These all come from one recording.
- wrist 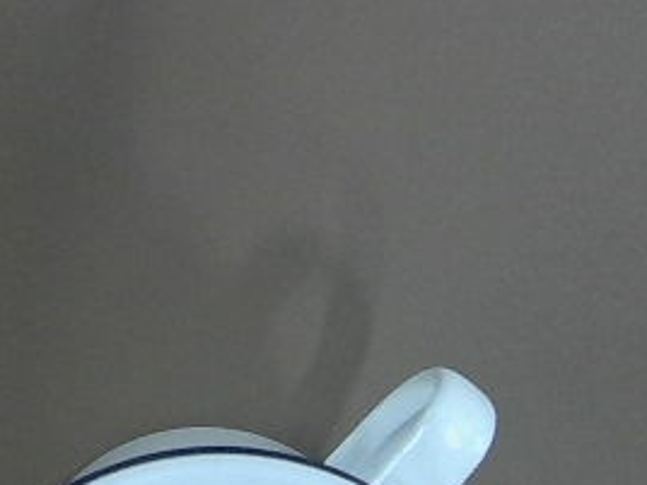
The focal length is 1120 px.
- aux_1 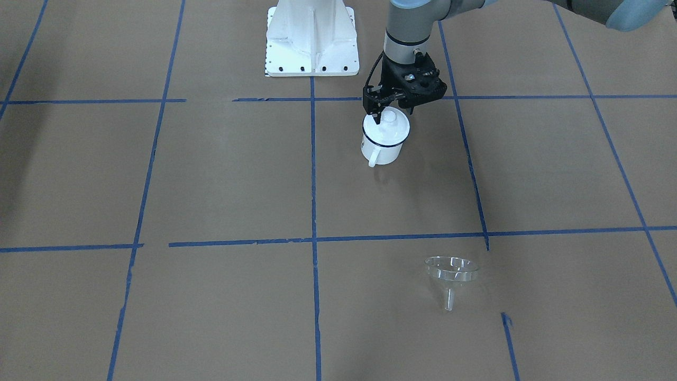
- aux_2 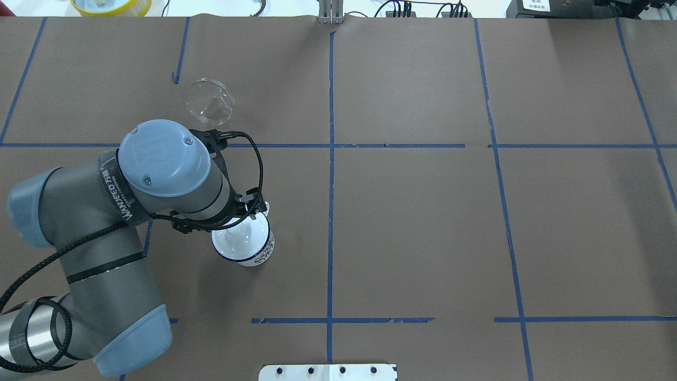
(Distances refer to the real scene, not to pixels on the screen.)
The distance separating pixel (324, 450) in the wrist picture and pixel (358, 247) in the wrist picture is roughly 5.3 centimetres.
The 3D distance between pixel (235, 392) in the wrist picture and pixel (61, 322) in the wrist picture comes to 4.9 centimetres.
